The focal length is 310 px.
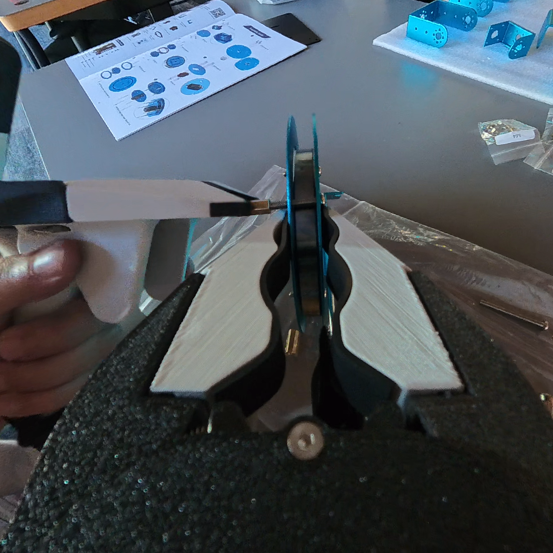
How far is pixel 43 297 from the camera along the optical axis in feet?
0.452

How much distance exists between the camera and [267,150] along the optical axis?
313mm

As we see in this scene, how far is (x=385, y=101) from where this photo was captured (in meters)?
0.315

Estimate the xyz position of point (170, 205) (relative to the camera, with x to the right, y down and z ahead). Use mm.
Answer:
(-40, -28, 122)

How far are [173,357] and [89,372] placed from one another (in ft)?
0.431

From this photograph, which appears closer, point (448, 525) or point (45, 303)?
point (448, 525)

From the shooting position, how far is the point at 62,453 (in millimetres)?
62

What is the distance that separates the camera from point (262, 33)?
449mm

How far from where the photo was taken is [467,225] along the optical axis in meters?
0.221

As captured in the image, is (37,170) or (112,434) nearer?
(112,434)

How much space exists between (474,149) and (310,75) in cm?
23.1

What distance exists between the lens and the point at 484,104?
11.05 inches

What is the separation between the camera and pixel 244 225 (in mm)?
269

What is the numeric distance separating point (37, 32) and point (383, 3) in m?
1.689

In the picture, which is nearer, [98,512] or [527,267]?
[98,512]

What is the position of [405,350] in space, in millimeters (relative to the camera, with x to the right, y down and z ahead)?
(30, 16, 70)

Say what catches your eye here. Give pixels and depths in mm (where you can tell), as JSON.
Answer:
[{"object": "brass standoff", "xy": [259, 205], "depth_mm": 129}, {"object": "blue disc assembly", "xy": [302, 213], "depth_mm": 120}, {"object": "plastic bag", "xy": [499, 333]}]

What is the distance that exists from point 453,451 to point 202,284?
71 mm
